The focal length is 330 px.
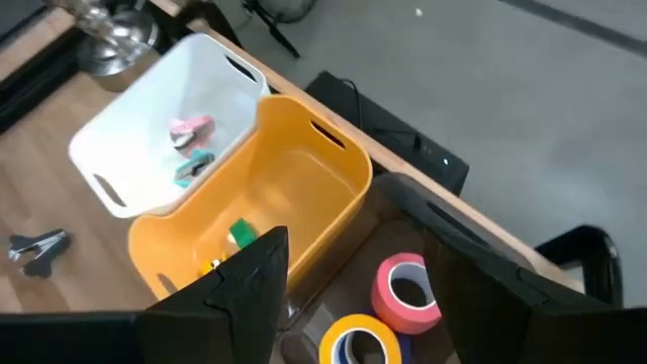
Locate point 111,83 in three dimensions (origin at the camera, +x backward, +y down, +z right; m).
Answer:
(-0.471, -0.142, -0.317)

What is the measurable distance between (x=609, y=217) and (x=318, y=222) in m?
1.20

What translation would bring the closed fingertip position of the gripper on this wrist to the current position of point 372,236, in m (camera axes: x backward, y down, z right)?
(-0.216, 0.036, 0.032)

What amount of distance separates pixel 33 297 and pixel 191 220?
22.0cm

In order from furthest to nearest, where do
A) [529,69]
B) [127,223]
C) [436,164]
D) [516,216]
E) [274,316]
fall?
1. [529,69]
2. [516,216]
3. [436,164]
4. [127,223]
5. [274,316]

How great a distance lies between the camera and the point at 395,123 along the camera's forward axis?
77.9 cm

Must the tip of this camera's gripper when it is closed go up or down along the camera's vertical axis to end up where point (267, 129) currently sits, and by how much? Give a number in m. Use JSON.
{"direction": "up", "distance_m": 0.072}

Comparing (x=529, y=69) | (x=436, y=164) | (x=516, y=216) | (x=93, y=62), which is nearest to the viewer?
(x=93, y=62)

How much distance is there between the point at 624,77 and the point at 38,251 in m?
1.80

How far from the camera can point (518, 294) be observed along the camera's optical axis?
6.2 cm

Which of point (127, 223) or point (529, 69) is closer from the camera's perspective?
point (127, 223)

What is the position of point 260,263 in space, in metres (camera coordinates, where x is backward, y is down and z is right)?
(-0.077, 0.020, -0.016)

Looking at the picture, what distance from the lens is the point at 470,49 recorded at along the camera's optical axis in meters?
1.46

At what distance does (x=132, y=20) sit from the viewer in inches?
18.65

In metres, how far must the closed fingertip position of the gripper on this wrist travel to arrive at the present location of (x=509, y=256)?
0.17

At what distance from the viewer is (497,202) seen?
117.2cm

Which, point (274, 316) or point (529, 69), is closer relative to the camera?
point (274, 316)

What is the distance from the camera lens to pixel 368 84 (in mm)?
1482

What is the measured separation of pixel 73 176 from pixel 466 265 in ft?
1.70

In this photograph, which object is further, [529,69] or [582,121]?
[529,69]

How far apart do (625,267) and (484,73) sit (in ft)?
2.84

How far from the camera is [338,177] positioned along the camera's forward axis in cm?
35.2

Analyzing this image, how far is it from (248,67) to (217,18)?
21.2 centimetres

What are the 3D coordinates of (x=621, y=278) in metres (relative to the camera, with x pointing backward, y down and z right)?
(-0.233, 0.070, 0.210)

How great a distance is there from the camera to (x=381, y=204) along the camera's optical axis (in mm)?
330

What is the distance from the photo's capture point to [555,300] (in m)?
0.06

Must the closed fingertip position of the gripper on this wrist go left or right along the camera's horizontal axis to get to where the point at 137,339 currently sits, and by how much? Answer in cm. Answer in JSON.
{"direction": "left", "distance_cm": 3.2}
